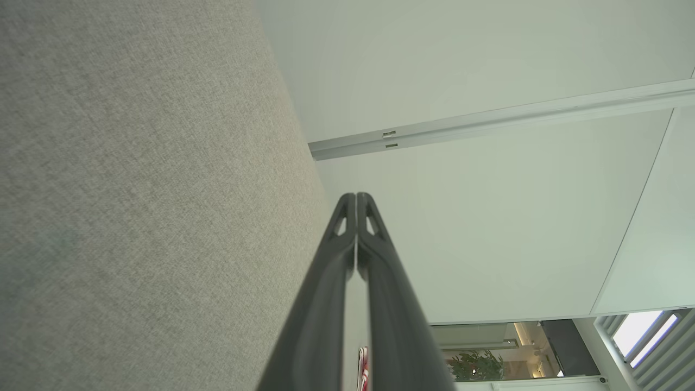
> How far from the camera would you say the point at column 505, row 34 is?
Close to 58.3 centimeters.
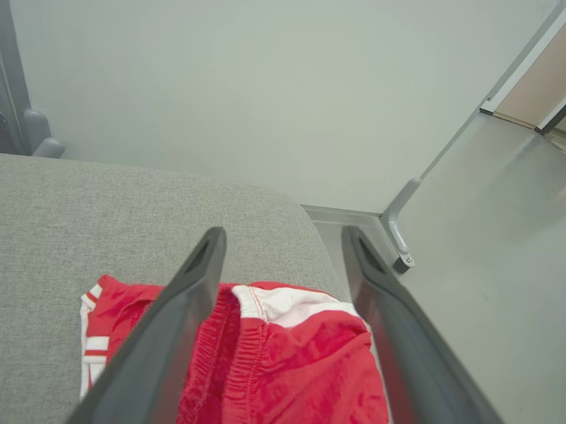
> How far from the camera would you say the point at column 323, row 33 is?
Close to 56.3 centimeters.
